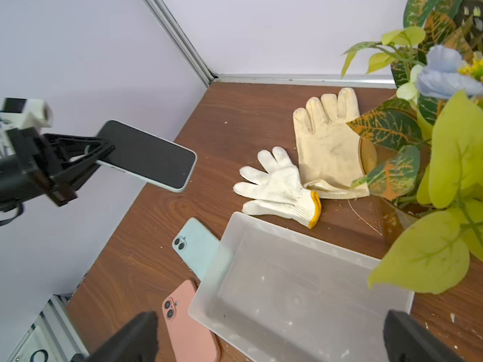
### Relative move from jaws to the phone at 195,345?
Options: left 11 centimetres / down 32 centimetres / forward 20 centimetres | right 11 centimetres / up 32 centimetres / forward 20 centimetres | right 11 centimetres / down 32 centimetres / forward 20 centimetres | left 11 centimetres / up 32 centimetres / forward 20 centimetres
left 11 centimetres / down 32 centimetres / forward 20 centimetres

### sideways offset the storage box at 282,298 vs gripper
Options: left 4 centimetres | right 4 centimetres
right 4 centimetres

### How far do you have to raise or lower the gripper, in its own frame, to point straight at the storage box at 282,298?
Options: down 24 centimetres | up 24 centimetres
down 24 centimetres

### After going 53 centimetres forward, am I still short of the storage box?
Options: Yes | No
No

